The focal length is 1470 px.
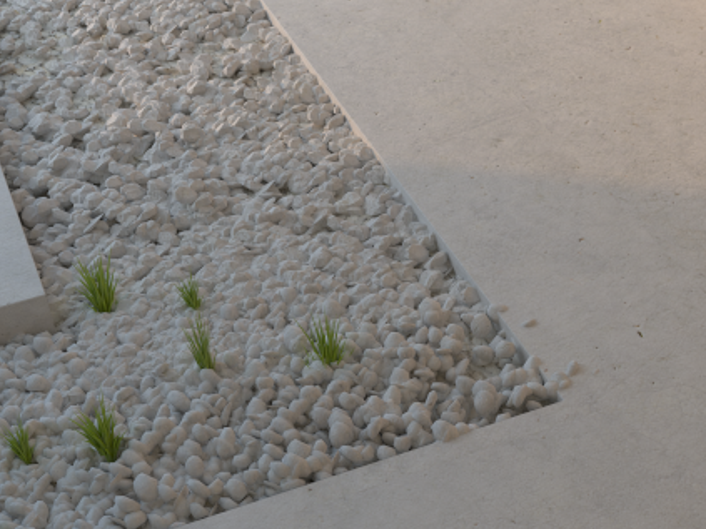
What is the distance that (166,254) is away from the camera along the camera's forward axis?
3.30 m

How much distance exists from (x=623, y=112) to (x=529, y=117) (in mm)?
225

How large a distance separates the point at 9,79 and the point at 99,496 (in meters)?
1.75

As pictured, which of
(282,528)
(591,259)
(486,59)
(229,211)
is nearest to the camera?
(282,528)

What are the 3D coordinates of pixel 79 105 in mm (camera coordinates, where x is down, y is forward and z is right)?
(-412, 3922, -713)

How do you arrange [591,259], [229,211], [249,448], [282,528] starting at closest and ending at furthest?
[282,528] < [249,448] < [591,259] < [229,211]

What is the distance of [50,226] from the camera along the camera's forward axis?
3455 mm

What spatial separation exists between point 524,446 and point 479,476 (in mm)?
110

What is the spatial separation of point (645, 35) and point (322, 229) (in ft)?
3.60

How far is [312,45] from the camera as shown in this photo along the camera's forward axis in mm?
3964

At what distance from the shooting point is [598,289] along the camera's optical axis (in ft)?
9.81

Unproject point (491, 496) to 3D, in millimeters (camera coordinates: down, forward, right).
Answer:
(404, 2541, 241)

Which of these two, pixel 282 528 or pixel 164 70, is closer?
pixel 282 528

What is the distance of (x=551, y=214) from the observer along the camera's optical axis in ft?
10.6

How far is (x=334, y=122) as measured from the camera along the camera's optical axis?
367 cm

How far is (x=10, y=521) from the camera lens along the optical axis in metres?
2.66

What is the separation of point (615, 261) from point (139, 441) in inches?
41.5

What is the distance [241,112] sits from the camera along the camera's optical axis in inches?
150

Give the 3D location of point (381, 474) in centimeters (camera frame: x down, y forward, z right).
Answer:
(38, 261, 5)

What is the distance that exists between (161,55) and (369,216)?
1003mm

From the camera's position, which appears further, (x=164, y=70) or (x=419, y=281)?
(x=164, y=70)

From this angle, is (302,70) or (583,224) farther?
(302,70)

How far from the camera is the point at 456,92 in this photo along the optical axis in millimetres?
3695
